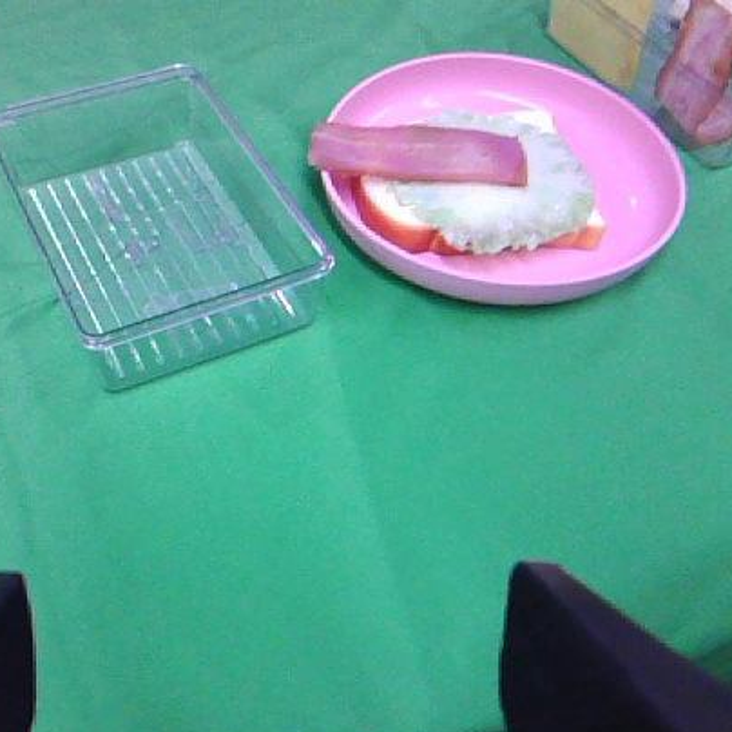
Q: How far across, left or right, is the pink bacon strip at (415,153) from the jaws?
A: Right by 3.7 in.
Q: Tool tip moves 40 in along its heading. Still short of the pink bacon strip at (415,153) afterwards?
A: No.
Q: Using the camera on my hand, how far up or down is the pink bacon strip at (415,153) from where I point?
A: Up by 0.8 in.
